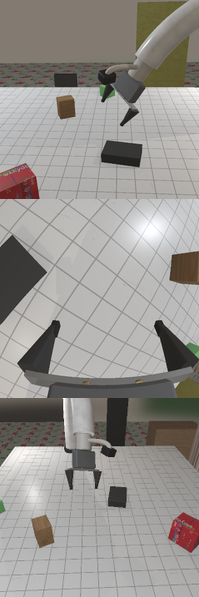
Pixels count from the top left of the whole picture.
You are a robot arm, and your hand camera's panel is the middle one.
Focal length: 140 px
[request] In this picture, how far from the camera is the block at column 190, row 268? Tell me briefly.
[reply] It's roughly 8.0 in from the lens.
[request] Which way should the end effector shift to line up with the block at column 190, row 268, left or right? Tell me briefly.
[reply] My answer: right.
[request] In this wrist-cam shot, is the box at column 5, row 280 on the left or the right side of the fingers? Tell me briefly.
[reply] Left!
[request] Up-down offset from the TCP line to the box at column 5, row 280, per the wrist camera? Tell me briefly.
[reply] Shift 1.5 in up to line up.
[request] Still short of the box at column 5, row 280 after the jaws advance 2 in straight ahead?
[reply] no
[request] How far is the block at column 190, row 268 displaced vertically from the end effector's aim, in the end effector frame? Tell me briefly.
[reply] Looks like 1.1 in up.
